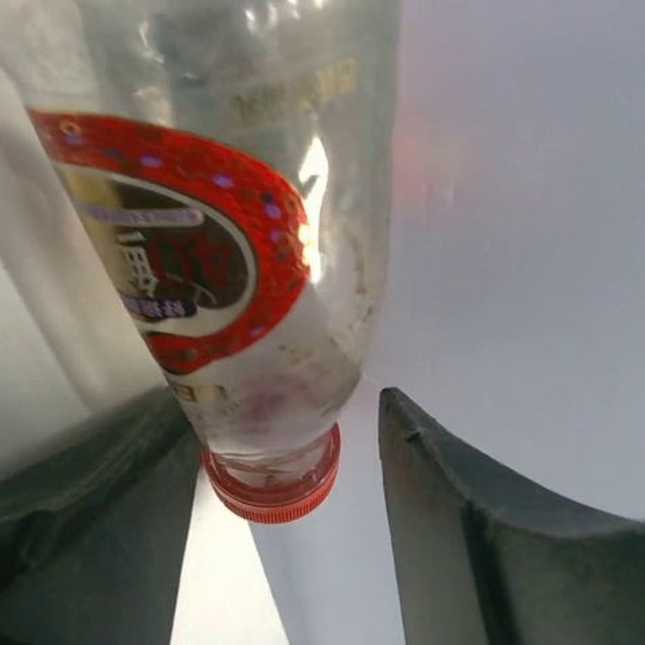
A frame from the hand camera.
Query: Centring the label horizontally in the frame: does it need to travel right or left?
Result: right
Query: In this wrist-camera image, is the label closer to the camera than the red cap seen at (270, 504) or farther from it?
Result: closer
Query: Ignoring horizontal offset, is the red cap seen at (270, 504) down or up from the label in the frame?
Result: down
